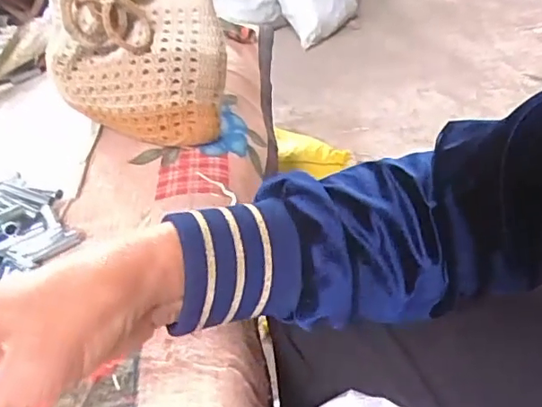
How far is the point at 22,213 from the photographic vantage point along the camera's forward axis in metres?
0.513

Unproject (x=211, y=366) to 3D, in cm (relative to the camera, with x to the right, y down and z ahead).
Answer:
(-3.9, 10.8, 36.6)

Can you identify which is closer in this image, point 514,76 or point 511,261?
point 511,261

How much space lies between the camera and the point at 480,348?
0.375m

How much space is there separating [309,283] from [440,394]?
168mm

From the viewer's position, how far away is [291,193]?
29.8 cm

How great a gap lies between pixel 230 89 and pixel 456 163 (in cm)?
44.3

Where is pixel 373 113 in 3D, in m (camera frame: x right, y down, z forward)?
(0.324, -0.283, 1.656)

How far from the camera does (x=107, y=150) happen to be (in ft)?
2.022

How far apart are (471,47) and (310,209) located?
1.891 m

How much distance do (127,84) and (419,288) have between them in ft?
1.254

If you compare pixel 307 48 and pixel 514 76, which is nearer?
pixel 514 76

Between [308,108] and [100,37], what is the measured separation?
128.8 centimetres

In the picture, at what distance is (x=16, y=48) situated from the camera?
76.9 centimetres

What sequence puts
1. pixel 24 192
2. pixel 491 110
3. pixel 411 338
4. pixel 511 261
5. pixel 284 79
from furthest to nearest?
1. pixel 284 79
2. pixel 491 110
3. pixel 24 192
4. pixel 411 338
5. pixel 511 261

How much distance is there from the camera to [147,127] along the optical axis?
57.8 cm

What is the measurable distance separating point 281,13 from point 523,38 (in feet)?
3.133

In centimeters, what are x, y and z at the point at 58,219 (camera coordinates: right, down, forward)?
(-20.0, 1.5, 52.3)

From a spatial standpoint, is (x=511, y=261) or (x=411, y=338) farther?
(x=411, y=338)

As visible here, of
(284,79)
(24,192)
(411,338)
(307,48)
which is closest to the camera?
(411,338)

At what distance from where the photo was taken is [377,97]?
1719mm

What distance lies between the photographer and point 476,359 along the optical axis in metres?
0.377

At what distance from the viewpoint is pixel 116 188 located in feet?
1.811
